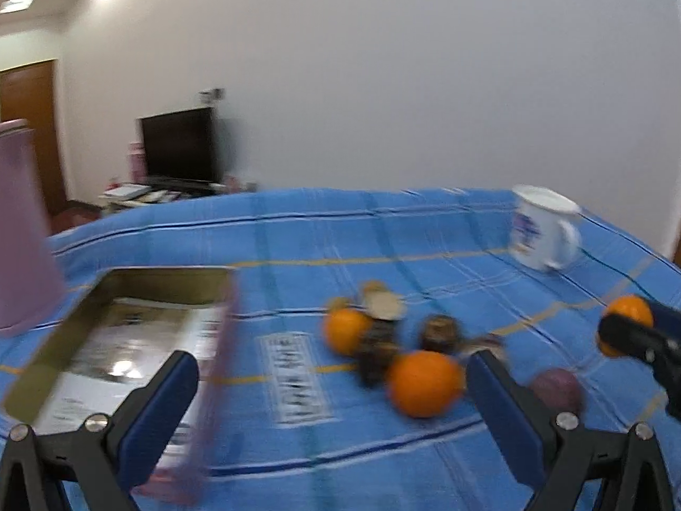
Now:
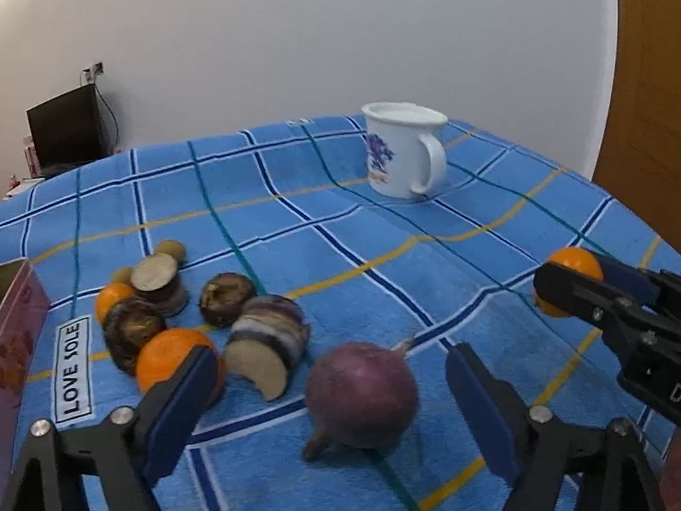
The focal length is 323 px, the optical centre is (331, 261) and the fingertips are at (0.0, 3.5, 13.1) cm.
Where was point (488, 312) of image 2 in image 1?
[610, 362]
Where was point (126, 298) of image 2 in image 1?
[371, 323]
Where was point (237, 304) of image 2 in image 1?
[455, 339]
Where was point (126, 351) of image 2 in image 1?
[372, 366]
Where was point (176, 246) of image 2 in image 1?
[382, 286]
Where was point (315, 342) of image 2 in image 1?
[513, 372]
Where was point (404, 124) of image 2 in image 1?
[549, 210]
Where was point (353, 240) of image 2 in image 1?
[515, 300]
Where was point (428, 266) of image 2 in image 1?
[571, 326]
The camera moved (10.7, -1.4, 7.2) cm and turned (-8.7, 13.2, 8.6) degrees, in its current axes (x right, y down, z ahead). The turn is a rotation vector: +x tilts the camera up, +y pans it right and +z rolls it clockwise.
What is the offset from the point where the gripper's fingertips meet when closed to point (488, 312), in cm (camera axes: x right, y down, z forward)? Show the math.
In image 1: (610, 362)
Lens distortion: too large to triangulate
Estimated depth ≈ 19.8 cm
Right of the camera ≈ 10.7 cm
Down from the camera ≈ 3.5 cm
Offset = (right, down, depth) − fingertips = (10.7, 3.5, 19.8) − (0.0, 3.5, 13.1) = (10.7, 0.0, 6.7) cm
Between the fingers? no
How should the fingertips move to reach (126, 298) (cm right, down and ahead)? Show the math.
In image 1: (371, 323)
Lens distortion: too large to triangulate
Estimated depth ≈ 16.6 cm
Right of the camera ≈ -12.4 cm
Down from the camera ≈ 2.2 cm
Offset = (right, down, depth) − fingertips = (-12.4, 2.2, 16.6) − (0.0, 3.5, 13.1) = (-12.4, -1.3, 3.5) cm
Between the fingers? no
